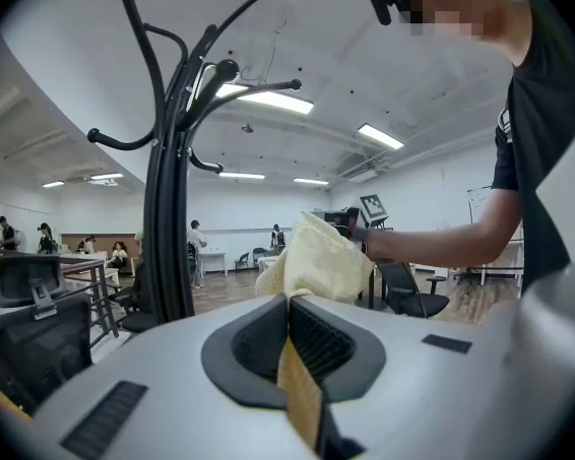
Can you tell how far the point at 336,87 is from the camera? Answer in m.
approximately 1.95 metres
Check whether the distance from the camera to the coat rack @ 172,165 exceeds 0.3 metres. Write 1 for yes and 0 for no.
0
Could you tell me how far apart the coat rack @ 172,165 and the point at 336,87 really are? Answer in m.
approximately 3.12 metres
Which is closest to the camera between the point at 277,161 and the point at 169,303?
the point at 169,303
